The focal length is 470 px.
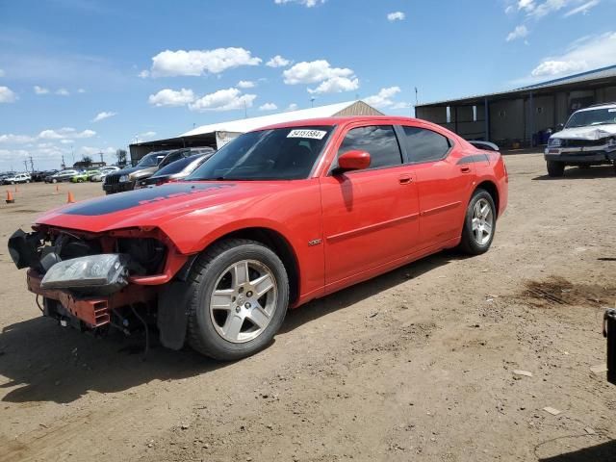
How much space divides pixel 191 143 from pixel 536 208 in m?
44.7

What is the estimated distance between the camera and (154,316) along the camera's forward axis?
122 inches

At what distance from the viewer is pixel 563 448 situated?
2105 millimetres

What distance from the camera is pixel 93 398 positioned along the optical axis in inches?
112

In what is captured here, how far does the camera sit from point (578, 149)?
11.4 m

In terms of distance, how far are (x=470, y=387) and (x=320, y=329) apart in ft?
4.19

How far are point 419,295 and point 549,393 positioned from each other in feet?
5.67

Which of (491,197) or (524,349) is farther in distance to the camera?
(491,197)

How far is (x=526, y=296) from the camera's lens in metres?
4.00

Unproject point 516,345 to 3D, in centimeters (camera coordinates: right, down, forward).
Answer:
(138, 75, 313)

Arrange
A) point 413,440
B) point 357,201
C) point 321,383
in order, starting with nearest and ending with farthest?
point 413,440, point 321,383, point 357,201

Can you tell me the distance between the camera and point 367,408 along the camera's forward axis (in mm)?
2543

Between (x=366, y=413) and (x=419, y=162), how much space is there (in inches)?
108

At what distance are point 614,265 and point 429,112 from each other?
121 ft

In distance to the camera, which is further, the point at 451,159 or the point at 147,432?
the point at 451,159

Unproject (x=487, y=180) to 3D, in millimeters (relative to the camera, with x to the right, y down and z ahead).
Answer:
(2049, -577, 5410)

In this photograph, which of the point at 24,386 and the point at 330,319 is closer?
the point at 24,386

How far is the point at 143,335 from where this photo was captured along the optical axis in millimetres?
3707

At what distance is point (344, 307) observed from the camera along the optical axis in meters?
4.08

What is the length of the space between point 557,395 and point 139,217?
257 centimetres

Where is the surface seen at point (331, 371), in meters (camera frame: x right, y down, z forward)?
(0.15, 0.88, 2.97)

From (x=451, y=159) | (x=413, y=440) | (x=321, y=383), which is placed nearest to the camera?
(x=413, y=440)

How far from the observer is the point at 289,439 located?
2.32 m
